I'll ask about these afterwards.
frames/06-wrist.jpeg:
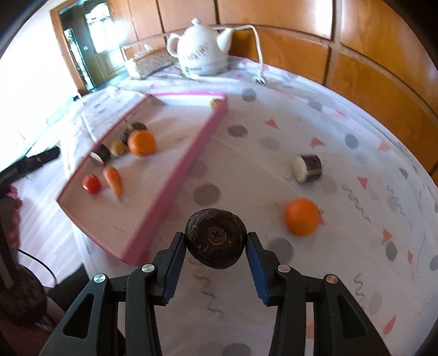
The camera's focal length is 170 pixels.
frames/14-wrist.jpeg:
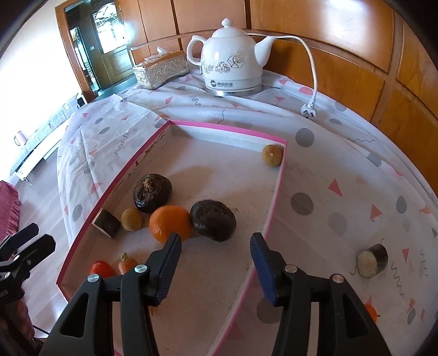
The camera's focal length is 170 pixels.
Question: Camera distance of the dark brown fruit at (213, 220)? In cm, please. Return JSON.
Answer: {"estimate_cm": 14.1}

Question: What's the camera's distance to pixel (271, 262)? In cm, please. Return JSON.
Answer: {"estimate_cm": 7.7}

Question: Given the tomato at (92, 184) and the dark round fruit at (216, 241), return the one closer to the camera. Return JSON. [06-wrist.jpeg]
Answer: {"estimate": "dark round fruit"}

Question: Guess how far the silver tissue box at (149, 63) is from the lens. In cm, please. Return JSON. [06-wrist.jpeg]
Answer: {"estimate_cm": 47.9}

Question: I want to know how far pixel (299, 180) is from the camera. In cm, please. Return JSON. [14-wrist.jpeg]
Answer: {"estimate_cm": 19.5}

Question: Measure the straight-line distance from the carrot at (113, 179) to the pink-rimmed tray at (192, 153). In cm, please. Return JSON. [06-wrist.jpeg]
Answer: {"estimate_cm": 11.4}

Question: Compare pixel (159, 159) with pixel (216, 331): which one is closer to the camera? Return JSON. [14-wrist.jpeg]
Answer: {"estimate": "pixel (216, 331)"}

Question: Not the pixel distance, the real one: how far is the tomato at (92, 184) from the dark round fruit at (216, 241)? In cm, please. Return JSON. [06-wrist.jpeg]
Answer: {"estimate_cm": 20.3}

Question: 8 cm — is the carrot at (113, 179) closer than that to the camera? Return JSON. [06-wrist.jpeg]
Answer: {"estimate": false}

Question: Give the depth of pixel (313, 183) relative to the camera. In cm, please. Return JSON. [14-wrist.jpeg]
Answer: {"estimate_cm": 19.1}

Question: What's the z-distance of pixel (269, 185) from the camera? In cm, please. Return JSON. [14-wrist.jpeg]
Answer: {"estimate_cm": 19.2}

